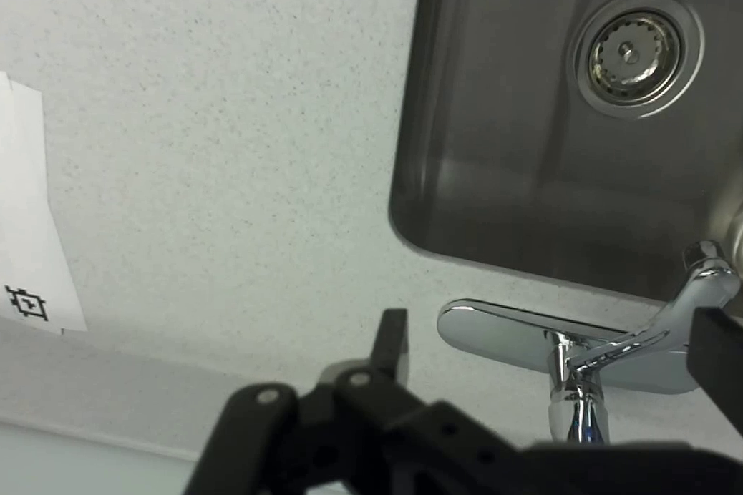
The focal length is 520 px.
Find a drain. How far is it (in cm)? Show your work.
Location: (635, 52)
Endpoints: (589, 58), (678, 58)
Apparent size = 678 - 589 = 89 px
Physical size: about 8.2 cm
Depth = focal length * physical size / apparent size = 520 * 8.2 / 89 = 47.9 cm
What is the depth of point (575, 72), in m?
0.510
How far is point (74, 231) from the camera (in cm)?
48.6
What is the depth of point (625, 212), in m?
0.577
